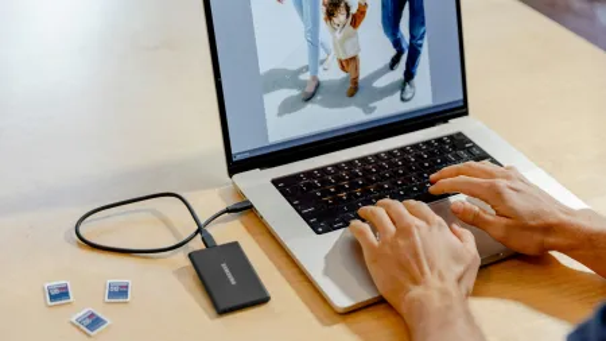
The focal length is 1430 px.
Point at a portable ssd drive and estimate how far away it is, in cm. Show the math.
Pixel: (229, 278)
Opposite edges: (201, 250), (255, 305)
Size in the image = sqrt((255 - 201)^2 + (305 - 250)^2) = 77 px
True size: about 8.2 cm
Distance from the camera = focal length * true size / size in the image = 1430 * 8.2 / 77 = 152.3 cm
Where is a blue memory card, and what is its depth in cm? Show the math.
Pixel: (89, 321)
Opposite edges: (72, 318), (107, 325)
Size in the image = sqrt((107 - 72)^2 + (325 - 318)^2) = 36 px
True size: about 3.6 cm
Distance from the camera = focal length * true size / size in the image = 1430 * 3.6 / 36 = 143.0 cm
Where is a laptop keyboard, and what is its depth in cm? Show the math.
Pixel: (375, 181)
Opposite edges: (294, 205), (480, 148)
Size in the image = sqrt((480 - 294)^2 + (205 - 148)^2) = 195 px
True size: about 22.4 cm
Distance from the camera = focal length * true size / size in the image = 1430 * 22.4 / 195 = 164.3 cm
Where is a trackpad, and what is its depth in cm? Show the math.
Pixel: (478, 233)
Opposite edges: (443, 200), (500, 252)
Size in the image = sqrt((500 - 443)^2 + (252 - 200)^2) = 77 px
True size: about 8.4 cm
Distance from the camera = focal length * true size / size in the image = 1430 * 8.4 / 77 = 156.0 cm
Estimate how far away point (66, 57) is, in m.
1.945
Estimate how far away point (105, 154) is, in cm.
174.3
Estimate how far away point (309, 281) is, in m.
1.530
